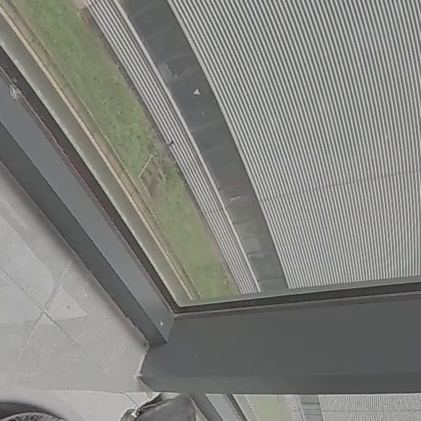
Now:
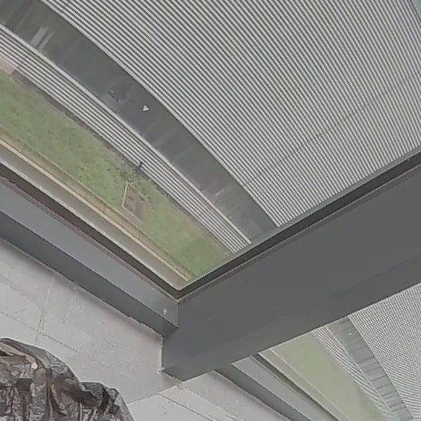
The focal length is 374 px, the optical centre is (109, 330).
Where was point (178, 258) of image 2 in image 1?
[189, 273]
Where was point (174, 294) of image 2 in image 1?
[174, 308]
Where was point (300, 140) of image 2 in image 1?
[349, 226]
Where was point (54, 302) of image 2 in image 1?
[65, 285]
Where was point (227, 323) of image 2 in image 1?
[213, 357]
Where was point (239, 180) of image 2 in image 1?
[278, 237]
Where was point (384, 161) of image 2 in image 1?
[411, 273]
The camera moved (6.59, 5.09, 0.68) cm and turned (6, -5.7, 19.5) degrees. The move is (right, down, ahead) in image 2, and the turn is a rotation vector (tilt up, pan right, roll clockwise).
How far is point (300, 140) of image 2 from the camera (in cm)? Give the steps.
Match in image 1: (349, 226)
Lens distortion: too large to triangulate
Estimated depth: about 47.2 cm
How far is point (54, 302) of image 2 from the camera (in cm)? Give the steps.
Match in image 1: (65, 285)
Lens distortion: small
Corrected for the turn = (65, 285) rotated by (-6, 5.7, -19.5) degrees = (96, 335)
Parallax in x = 96 - 54 = 42 px
Pixels from centre = 96 - 109 = -13 px
Depth = (focal length * move right - pixels from centre * move ahead) / parallax = (374 * 6.59 - (-13) * 0.68) / 42 = (2464.66 - (-8.84)) / 42 = 2473.5 / 42 = 58.9 cm
